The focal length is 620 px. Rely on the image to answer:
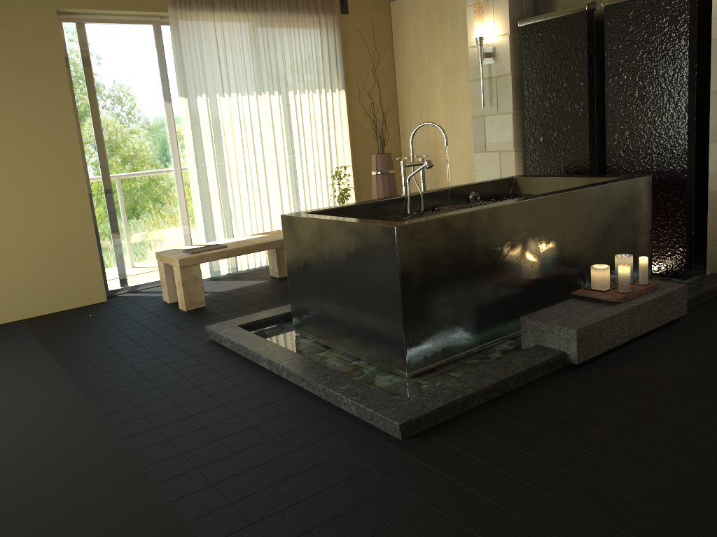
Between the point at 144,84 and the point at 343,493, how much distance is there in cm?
436

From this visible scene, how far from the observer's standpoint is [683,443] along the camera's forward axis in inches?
86.1

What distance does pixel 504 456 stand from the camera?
87.1 inches

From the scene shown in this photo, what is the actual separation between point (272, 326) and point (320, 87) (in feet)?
9.80

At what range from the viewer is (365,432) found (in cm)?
248

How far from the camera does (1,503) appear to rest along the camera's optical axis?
2205 mm

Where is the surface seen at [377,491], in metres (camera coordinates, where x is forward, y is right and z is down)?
(2.07, 0.06, 0.77)

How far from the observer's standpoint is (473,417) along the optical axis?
8.28 ft

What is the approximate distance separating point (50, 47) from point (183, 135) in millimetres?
1263

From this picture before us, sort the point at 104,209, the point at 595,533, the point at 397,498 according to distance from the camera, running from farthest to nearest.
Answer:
the point at 104,209, the point at 397,498, the point at 595,533

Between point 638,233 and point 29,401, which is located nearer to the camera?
point 29,401

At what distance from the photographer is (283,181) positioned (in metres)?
5.96

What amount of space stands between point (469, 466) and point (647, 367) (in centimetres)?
119

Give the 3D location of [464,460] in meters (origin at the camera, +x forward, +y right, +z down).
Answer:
(2.21, 0.38, 0.72)

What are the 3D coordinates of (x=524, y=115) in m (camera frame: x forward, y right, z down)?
(5.03, 1.35, -1.17)

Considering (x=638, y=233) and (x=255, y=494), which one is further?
(x=638, y=233)

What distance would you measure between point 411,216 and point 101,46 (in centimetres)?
310

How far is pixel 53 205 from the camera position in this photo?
486 cm

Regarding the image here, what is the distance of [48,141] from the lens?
4787 mm

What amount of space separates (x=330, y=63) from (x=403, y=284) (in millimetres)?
3908

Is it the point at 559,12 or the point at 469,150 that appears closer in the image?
the point at 559,12

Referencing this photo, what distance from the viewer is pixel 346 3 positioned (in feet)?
20.4

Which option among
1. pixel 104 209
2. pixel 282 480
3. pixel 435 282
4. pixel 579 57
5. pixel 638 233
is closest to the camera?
pixel 282 480
